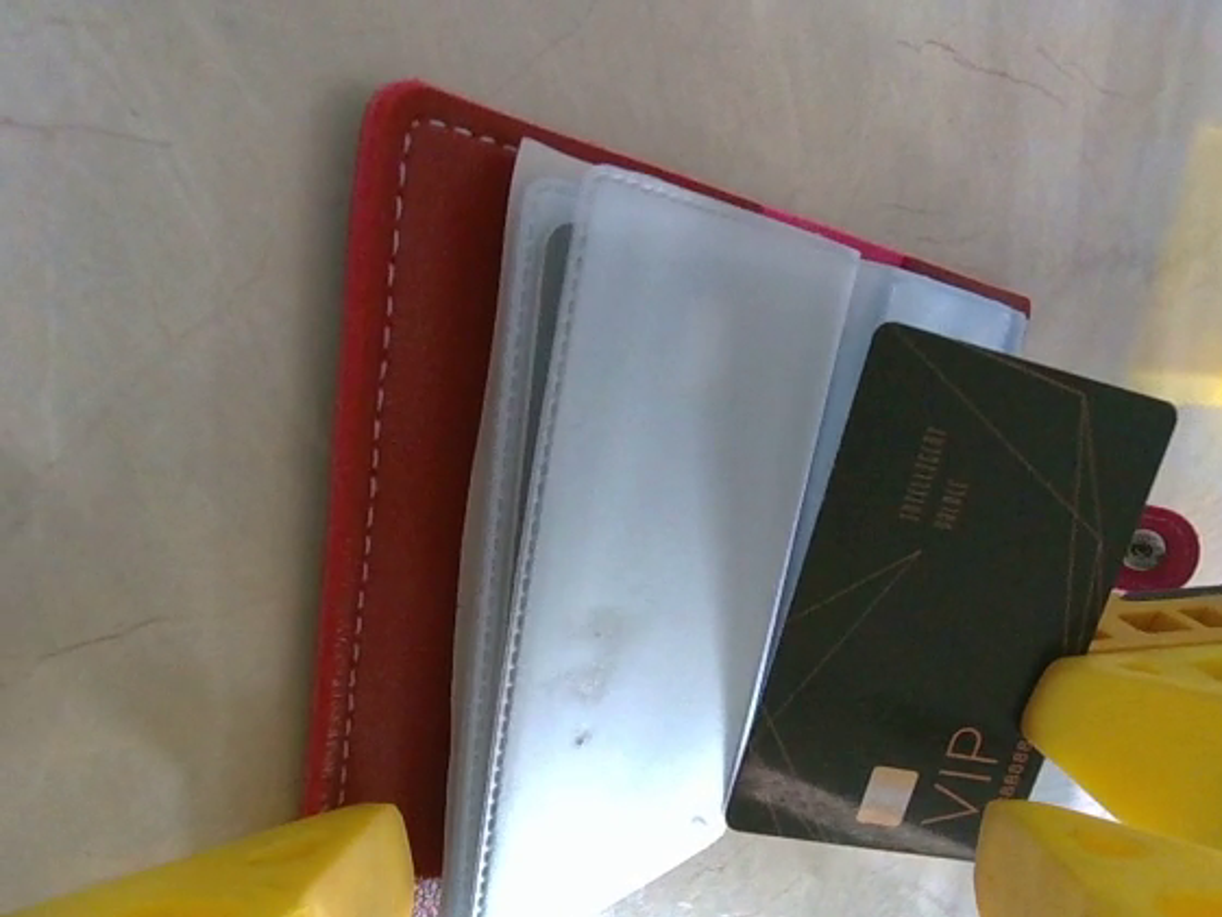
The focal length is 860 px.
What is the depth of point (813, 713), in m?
0.137
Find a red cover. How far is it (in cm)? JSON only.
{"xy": [432, 175], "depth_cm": 8.0}
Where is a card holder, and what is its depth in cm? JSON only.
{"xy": [704, 310], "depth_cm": 10.2}
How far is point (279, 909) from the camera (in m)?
0.068
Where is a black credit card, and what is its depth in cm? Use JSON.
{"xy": [994, 473], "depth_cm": 13.1}
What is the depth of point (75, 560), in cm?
7.1
